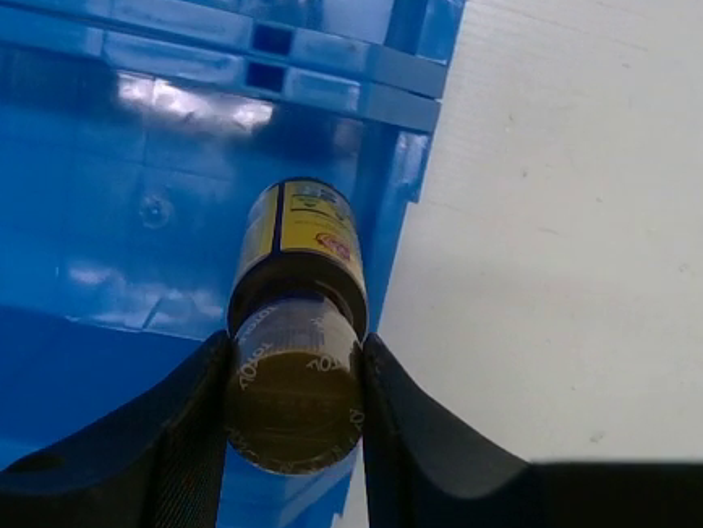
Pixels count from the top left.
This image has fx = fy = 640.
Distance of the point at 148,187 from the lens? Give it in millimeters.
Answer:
~301 mm
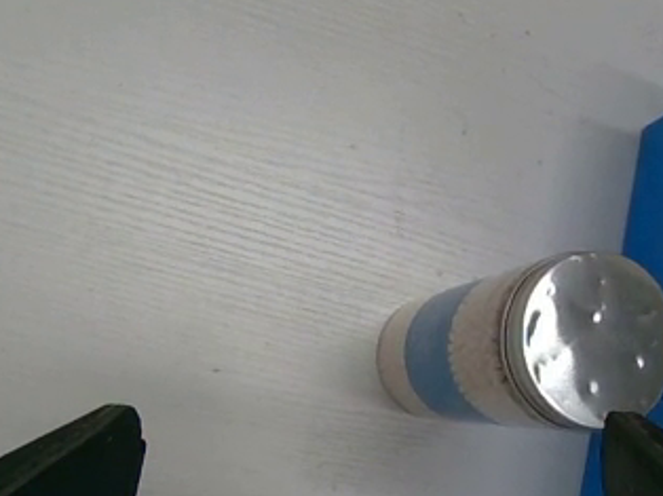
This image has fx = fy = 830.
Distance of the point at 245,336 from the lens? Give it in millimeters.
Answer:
~378 mm
